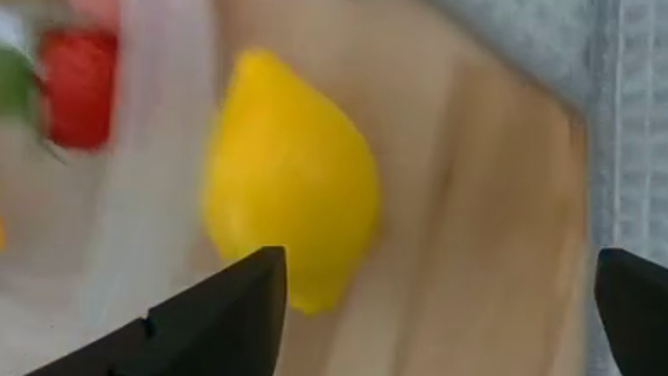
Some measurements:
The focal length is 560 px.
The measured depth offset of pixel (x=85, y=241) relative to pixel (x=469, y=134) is 3.7 cm.
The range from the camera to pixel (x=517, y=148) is 15.0 cm.
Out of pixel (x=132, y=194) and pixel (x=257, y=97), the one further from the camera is pixel (x=132, y=194).
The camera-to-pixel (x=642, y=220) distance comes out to 13.9 cm.
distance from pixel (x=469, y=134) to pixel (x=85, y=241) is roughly 12.7 cm
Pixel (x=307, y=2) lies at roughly 16.0 cm from the camera.
